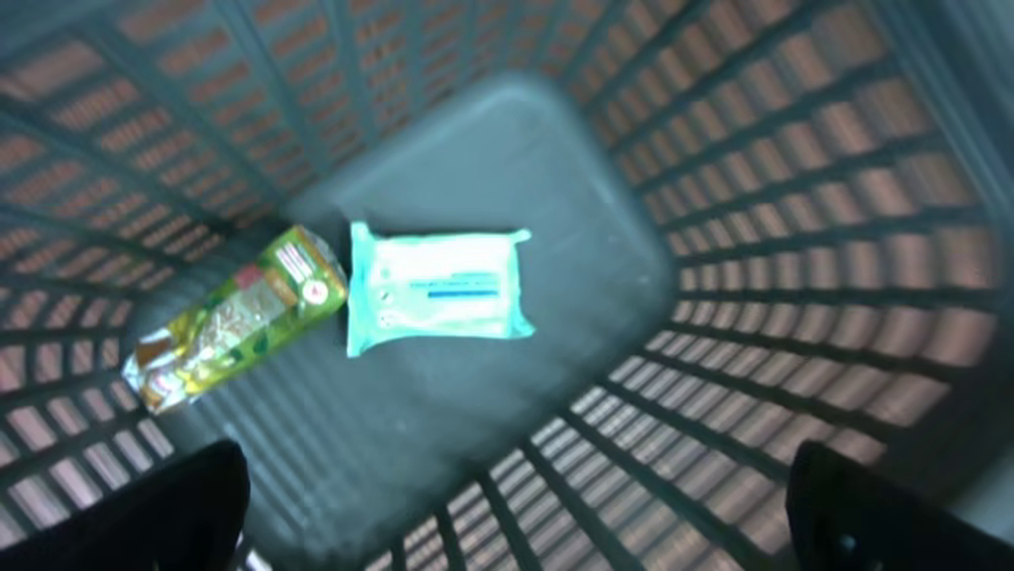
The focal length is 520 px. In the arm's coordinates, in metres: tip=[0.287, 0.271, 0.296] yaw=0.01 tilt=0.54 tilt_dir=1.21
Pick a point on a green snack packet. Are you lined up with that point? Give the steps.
Green snack packet: pixel (287, 291)
Spot straight below the gripper: (424, 351)
Offset right in the picture ≈ -0.085 m
Offset up in the picture ≈ 0.041 m
Picture right, in the arm's axes = (cos(yaw), sin(yaw)) = (cos(0.01), sin(0.01)) = (1.000, 0.010)
Picture up, in the arm's axes = (-sin(yaw), cos(yaw)) = (-0.010, 1.000)
Move = offset right × picture right + offset up × picture up = -0.085 × (1.000, 0.010) + 0.041 × (-0.010, 1.000) = (-0.085, 0.040) m
Goal = tip + move = (0.287, 0.271) + (-0.085, 0.040) = (0.202, 0.311) m
Length of the move = √((-0.085)² + 0.040²) = 0.094 m
Lined up (within 0.02 m)? 0.094 ≥ 0.02, so no
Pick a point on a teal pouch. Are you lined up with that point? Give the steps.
Teal pouch: pixel (434, 284)
Spot straight below the gripper: (424, 351)
Offset right in the picture ≈ 0.005 m
Offset up in the picture ≈ 0.049 m
Picture right, in the arm's axes = (cos(yaw), sin(yaw)) = (cos(0.01), sin(0.01)) = (1.000, 0.010)
Picture up, in the arm's axes = (-sin(yaw), cos(yaw)) = (-0.010, 1.000)
Move = offset right × picture right + offset up × picture up = 0.005 × (1.000, 0.010) + 0.049 × (-0.010, 1.000) = (0.005, 0.049) m
Goal = tip + move = (0.287, 0.271) + (0.005, 0.049) = (0.292, 0.320) m
Length of the move = √(0.005² + 0.049²) = 0.049 m
Lined up (within 0.02 m)? 0.049 ≥ 0.02, so no
